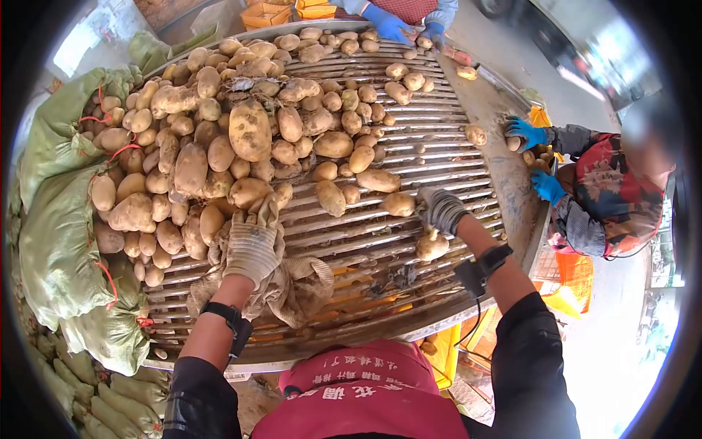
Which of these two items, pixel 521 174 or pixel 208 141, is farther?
pixel 521 174

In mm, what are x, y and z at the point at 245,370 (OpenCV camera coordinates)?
(-220, 312, 374)

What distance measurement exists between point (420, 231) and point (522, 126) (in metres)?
0.55

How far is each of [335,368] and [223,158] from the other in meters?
0.41

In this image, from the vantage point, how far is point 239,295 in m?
0.30

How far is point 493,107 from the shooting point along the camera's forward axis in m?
0.62

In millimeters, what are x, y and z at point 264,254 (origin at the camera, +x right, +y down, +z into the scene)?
(-141, 49, 364)

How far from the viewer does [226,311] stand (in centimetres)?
26.8

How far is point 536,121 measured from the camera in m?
0.71

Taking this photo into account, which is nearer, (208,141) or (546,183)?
(208,141)

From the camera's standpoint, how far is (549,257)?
1076mm

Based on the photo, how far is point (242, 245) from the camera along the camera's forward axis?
35.2 centimetres

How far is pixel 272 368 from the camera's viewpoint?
0.38m

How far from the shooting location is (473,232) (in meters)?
0.36

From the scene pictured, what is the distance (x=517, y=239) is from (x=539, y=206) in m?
0.21

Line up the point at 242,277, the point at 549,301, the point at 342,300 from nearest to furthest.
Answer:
the point at 242,277 → the point at 342,300 → the point at 549,301

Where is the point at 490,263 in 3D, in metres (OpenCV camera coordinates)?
(0.232, 0.061, 0.308)

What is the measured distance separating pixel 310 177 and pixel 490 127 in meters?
0.62

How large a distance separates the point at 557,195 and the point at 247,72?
2.876 feet

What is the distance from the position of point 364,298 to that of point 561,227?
25.28 inches

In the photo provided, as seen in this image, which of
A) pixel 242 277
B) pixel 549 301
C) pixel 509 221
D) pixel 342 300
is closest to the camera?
pixel 242 277

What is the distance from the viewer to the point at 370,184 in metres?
0.48

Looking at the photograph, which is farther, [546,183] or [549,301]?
[549,301]
